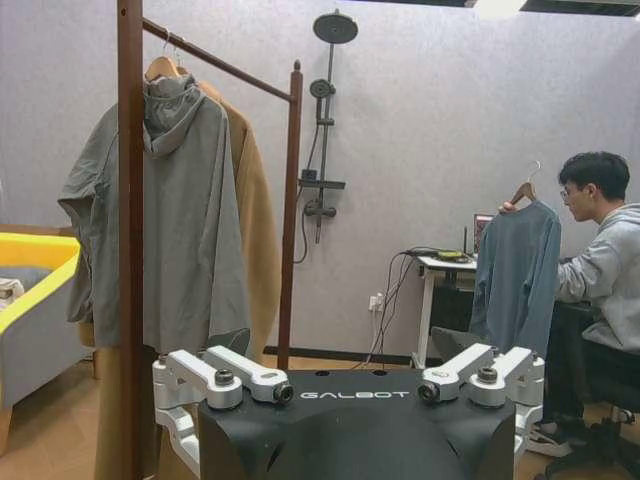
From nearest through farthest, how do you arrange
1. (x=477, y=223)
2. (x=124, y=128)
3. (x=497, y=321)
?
(x=124, y=128) < (x=497, y=321) < (x=477, y=223)

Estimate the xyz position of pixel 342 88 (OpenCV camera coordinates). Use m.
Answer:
(0.120, -0.942, 2.351)

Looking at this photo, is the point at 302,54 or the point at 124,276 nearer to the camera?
the point at 124,276

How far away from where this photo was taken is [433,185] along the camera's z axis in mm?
2407

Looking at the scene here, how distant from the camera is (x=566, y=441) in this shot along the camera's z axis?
165.4 centimetres

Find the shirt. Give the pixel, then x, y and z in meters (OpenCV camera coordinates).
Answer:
(517, 275), at (0.684, 0.102, 1.380)

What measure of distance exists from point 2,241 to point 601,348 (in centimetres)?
294.3

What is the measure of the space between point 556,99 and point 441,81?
2.261 feet

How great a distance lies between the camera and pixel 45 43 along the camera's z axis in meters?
2.320

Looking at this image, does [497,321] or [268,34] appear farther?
[268,34]

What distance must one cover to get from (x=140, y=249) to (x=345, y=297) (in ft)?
5.688

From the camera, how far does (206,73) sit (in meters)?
2.349

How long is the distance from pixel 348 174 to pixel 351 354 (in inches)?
45.08

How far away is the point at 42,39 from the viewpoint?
230.1 cm

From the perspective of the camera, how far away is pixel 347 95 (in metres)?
2.355

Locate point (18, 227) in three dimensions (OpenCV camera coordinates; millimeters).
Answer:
(-1808, -112, 2327)

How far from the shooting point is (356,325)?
8.298 ft

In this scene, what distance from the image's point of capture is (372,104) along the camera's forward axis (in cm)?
235.7
